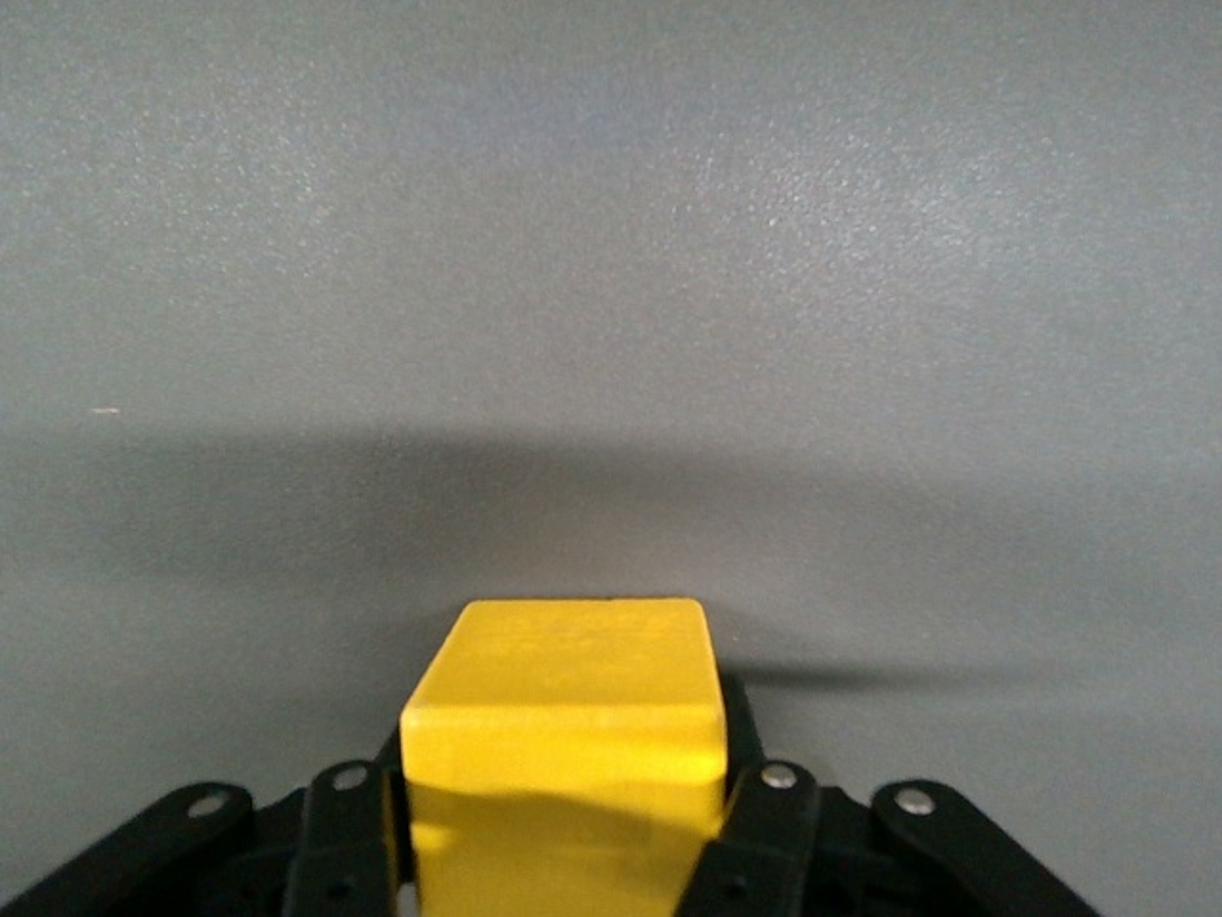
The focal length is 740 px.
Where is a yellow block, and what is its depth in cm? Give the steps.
Location: (562, 725)
Endpoints: (403, 757), (724, 757)
Size in pixels = 724 - 403 = 321 px
Physical size ~ 4.6 cm
Depth = focal length * physical size / size in pixels = 740 * 4.6 / 321 = 10.6 cm
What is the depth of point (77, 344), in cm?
15.0
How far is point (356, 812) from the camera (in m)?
0.10
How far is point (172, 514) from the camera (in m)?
0.15
